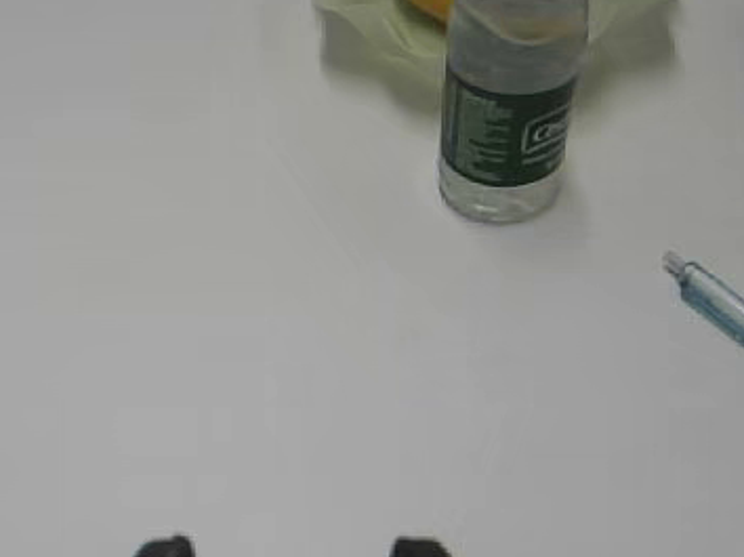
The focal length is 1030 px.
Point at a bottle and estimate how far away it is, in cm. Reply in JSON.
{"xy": [520, 11], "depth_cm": 42.3}
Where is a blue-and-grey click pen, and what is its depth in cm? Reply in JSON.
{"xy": [707, 291], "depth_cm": 45.4}
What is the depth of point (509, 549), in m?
0.39
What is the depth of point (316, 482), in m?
0.41
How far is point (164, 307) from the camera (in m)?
0.48
